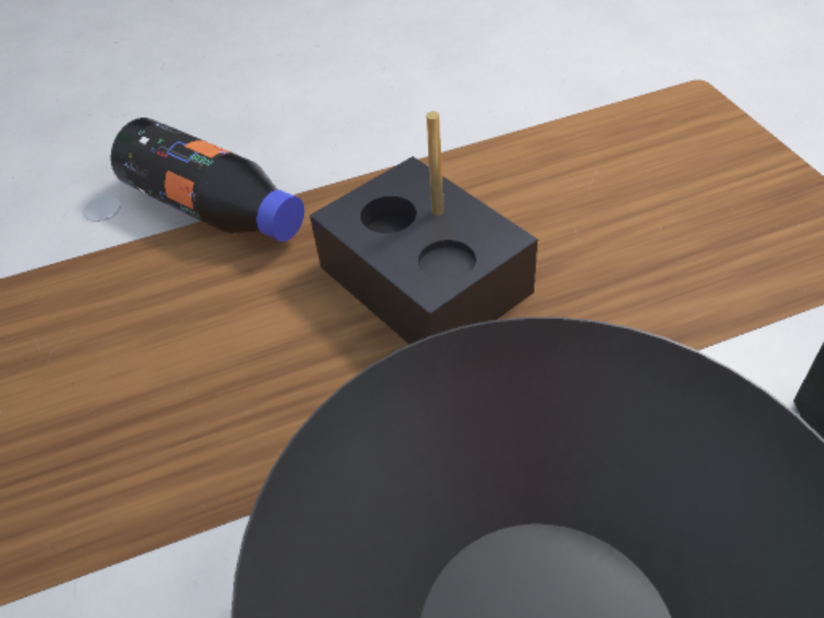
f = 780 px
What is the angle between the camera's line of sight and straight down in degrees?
42

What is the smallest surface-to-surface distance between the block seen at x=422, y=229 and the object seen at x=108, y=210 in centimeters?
16.2

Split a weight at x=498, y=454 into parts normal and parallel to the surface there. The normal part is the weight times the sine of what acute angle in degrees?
40

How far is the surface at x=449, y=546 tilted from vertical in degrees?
43

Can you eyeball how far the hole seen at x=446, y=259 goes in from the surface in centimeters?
0.6

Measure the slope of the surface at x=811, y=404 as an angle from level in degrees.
90

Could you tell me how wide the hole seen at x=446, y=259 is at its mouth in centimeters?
3.2

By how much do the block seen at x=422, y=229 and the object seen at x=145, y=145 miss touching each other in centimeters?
2.6

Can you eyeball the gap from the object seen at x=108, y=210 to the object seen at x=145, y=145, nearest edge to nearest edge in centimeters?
1.2

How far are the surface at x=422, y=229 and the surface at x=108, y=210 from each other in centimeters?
24.1

